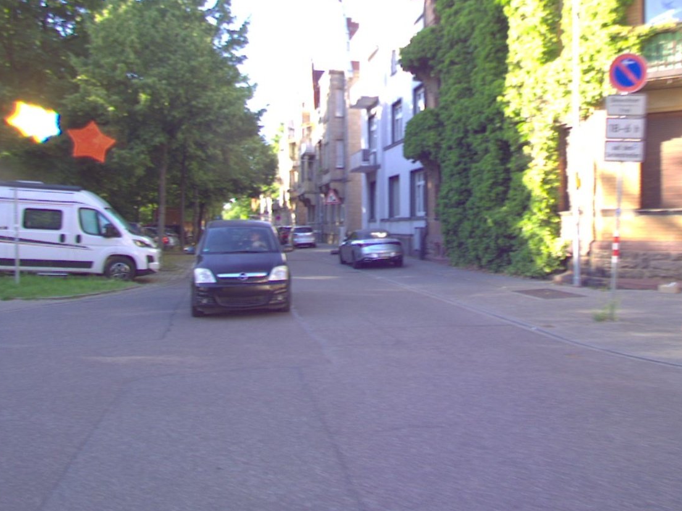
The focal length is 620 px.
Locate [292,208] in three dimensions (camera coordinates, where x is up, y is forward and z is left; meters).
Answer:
(5.55, 74.44, 5.74)

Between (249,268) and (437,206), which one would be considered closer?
(249,268)

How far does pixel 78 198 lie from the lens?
16.7 metres

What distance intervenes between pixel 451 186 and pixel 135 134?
1055cm

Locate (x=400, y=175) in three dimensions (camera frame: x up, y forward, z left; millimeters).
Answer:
(3685, 29110, -2873)

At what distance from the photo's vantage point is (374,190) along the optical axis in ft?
117

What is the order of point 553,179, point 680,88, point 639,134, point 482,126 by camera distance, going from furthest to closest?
1. point 482,126
2. point 553,179
3. point 680,88
4. point 639,134

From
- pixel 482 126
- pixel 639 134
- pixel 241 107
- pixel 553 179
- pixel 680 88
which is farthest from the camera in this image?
pixel 241 107

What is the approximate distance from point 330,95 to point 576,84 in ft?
103

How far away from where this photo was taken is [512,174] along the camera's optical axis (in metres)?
16.3

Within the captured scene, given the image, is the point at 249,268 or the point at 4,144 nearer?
the point at 249,268

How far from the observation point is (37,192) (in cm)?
1649

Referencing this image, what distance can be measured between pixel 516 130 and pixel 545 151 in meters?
1.38

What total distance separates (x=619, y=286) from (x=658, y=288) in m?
0.75

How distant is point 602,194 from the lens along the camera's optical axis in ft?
43.4

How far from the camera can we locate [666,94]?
40.1ft

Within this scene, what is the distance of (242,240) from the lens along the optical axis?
11846 mm

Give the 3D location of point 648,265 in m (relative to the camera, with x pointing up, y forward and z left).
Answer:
(-0.22, 12.66, -6.55)

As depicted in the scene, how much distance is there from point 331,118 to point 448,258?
2445 cm

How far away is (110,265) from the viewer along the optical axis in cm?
1682

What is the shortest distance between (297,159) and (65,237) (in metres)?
45.2

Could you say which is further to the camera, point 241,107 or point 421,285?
point 241,107

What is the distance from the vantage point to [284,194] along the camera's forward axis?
255ft
